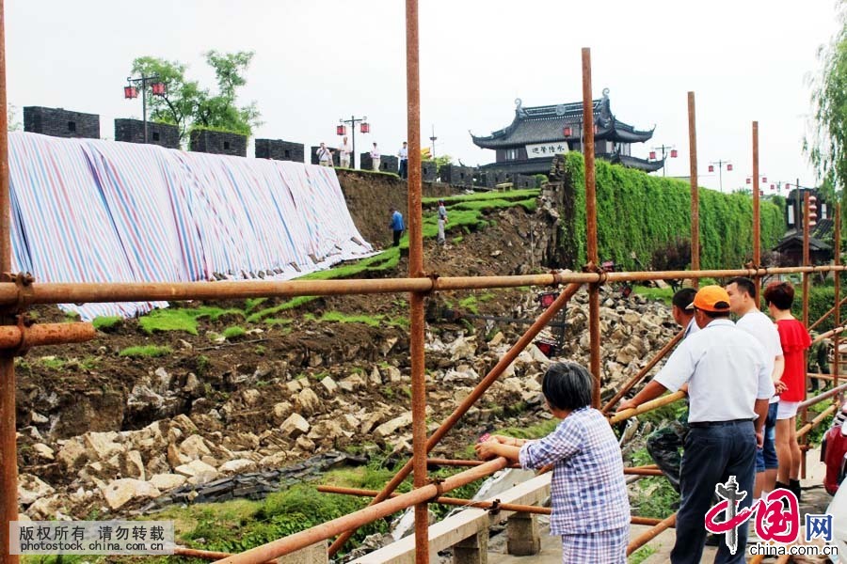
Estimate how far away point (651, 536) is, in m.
5.090
